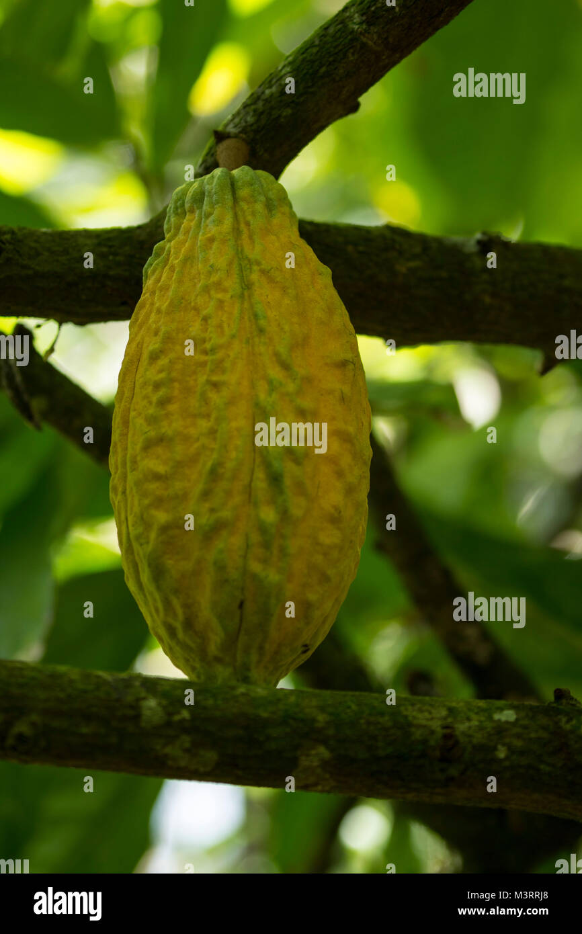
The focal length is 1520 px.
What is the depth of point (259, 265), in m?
0.54
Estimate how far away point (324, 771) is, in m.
0.49
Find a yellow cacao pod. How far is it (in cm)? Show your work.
Location: (236, 431)
Endpoints: (236, 170), (248, 682)
Apparent size = √((248 − 236)² + (682 − 170)²) = 512 px
Physical size ≈ 17.5 cm
Distance = focal length × physical size ÷ apparent size = 1520 × 17.5 ÷ 512 = 52.0 cm
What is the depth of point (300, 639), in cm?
52.3
